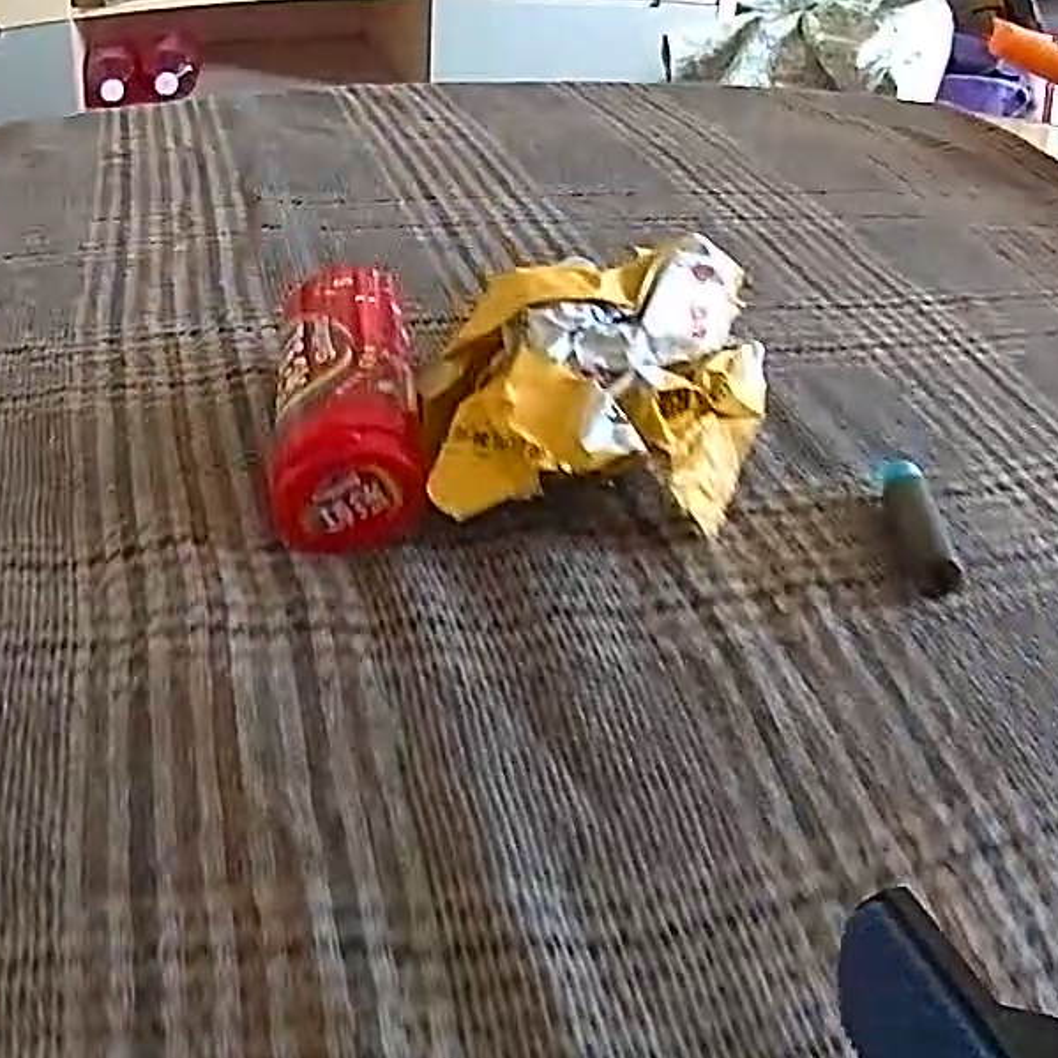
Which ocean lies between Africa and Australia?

The Indian Ocean lies between Africa and Australia.

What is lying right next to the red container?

A crumpled yellow wrapper

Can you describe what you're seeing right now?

I see a red container, a crumpled yellow and silver wrapper and a small battery-like cylinder lying on a brown plaid cloth, with some shelves in the background.

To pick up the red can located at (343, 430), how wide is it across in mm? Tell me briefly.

Looks like 32mm.

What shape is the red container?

It is a cylinder.

